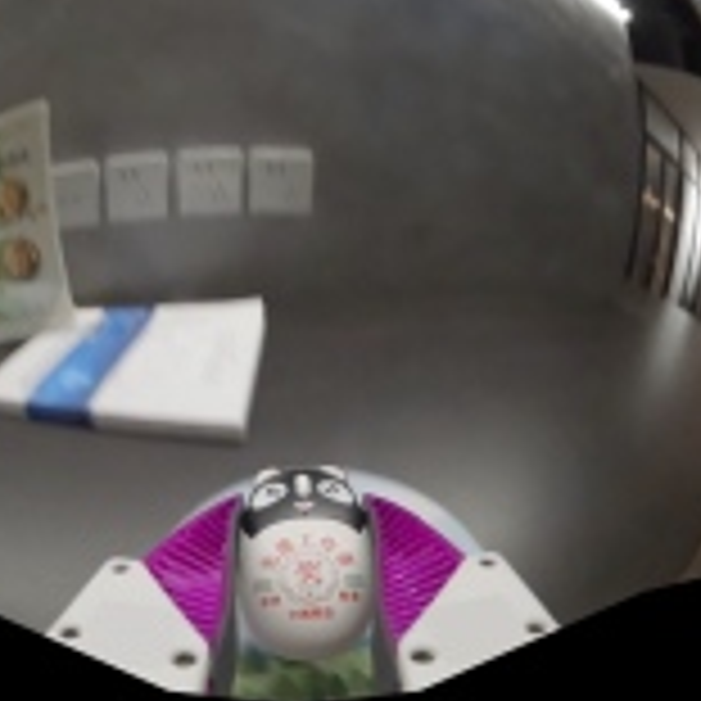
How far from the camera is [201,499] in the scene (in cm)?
26.1

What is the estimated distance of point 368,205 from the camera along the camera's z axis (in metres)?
0.593

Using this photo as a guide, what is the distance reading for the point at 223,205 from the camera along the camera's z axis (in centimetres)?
51.3

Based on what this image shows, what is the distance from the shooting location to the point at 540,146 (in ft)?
2.142

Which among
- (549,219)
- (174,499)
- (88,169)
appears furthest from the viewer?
(549,219)

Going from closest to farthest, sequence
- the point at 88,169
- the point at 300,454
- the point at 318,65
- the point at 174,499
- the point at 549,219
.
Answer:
the point at 174,499
the point at 300,454
the point at 88,169
the point at 318,65
the point at 549,219

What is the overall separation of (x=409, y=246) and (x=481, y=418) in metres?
0.356

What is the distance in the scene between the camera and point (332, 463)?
0.315 meters

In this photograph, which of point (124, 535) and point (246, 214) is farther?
point (246, 214)

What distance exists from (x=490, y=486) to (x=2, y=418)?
1.565 ft

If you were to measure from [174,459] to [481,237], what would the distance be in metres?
0.635

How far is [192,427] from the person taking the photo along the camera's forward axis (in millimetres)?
315

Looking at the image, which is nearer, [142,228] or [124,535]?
[124,535]

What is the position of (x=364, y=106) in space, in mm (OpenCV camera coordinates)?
(33, -368, 518)

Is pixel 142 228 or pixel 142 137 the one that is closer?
pixel 142 137

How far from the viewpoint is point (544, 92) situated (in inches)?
23.66

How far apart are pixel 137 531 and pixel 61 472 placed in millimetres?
98

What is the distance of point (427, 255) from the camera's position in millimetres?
670

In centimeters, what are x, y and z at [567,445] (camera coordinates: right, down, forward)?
(23.2, 9.8, 36.3)

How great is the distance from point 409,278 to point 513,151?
0.332m

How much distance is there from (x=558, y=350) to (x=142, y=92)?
721mm

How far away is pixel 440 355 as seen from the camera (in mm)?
513

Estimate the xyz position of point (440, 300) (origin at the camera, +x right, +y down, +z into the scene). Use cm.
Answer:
(16.3, -8.8, 69.4)
